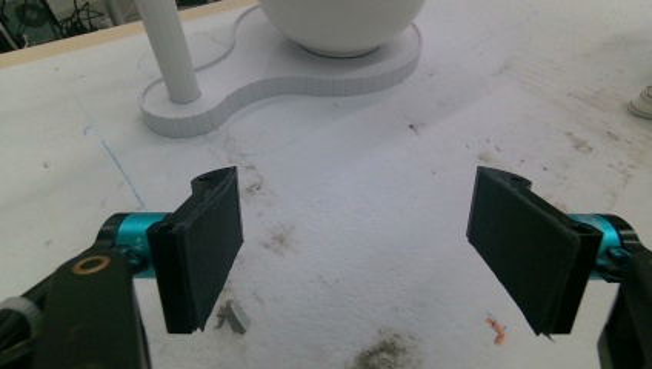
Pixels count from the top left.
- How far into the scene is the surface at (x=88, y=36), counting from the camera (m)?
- Somewhere near 0.307 meters.
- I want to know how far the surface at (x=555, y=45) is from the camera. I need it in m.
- Looks like 0.333 meters.
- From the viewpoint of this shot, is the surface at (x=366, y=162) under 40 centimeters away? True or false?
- True.
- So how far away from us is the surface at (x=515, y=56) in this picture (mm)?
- 313 millimeters or so.
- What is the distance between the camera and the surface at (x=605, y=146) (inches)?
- Estimated at 9.1 inches.
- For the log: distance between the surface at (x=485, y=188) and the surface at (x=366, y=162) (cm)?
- Somewhere around 11.5 centimeters.
